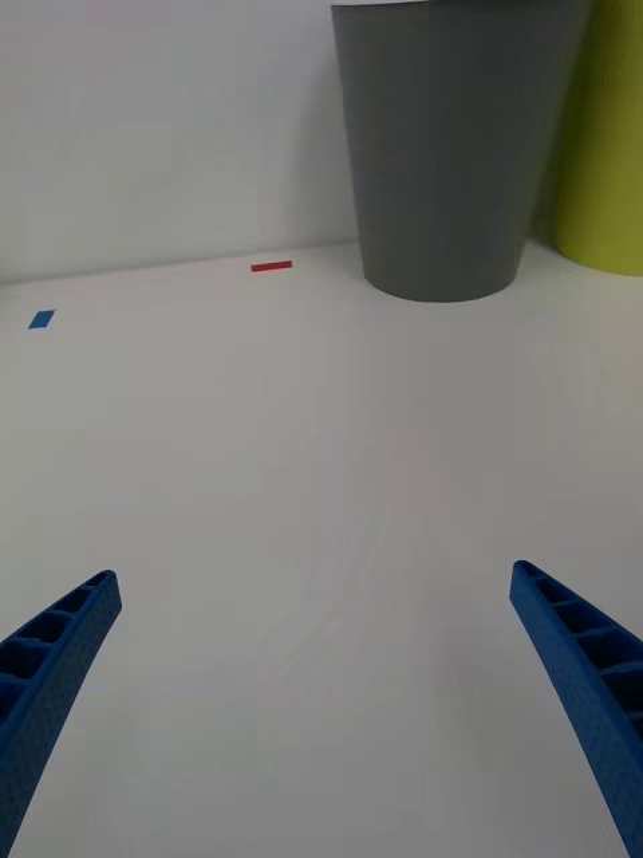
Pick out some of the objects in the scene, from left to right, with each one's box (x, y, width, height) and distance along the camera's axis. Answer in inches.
gray bucket: [332, 0, 260, 302]; 14.9 in
yellow-green bucket: [556, 0, 87, 275]; 18.8 in

